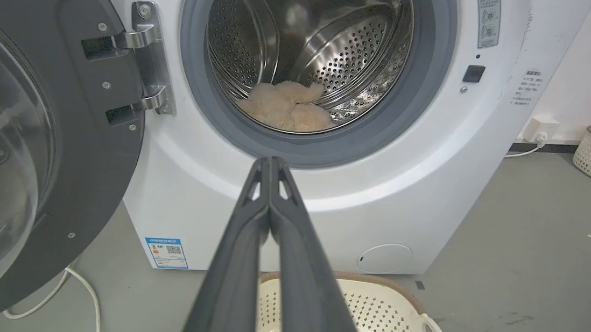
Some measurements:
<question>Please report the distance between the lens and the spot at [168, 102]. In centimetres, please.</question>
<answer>About 34.5 cm.</answer>
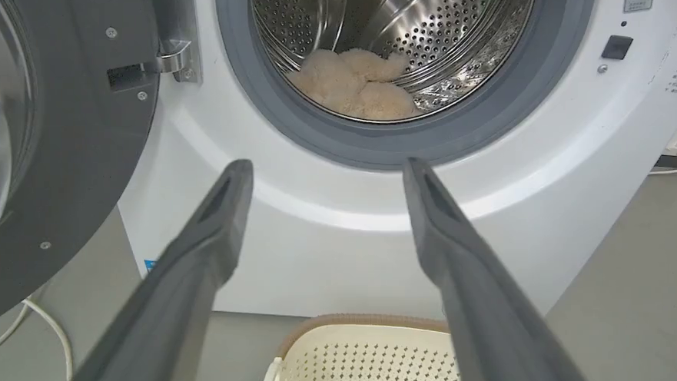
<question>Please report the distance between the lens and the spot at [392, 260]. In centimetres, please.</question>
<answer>About 51.0 cm.</answer>
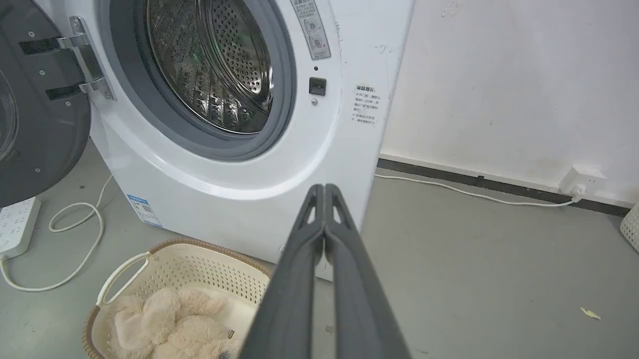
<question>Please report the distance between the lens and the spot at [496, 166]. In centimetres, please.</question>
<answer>About 83.1 cm.</answer>
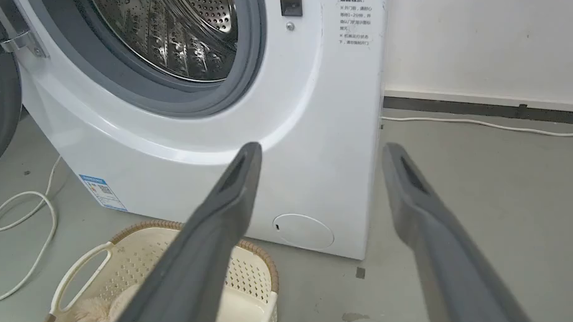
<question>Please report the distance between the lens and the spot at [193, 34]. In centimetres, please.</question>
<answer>About 58.7 cm.</answer>
